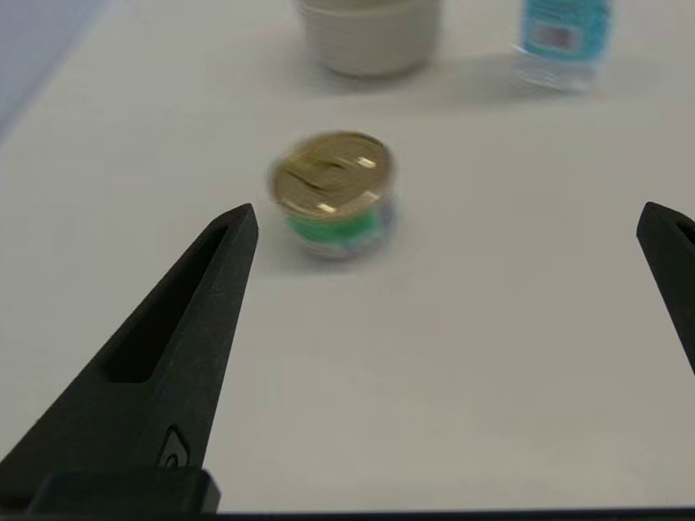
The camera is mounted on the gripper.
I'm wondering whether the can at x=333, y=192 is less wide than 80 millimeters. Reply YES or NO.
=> YES
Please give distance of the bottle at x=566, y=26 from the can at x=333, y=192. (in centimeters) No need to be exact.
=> 19 centimeters
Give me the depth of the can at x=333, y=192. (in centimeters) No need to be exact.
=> 27 centimeters
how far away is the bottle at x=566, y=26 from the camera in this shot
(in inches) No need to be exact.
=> 13 inches
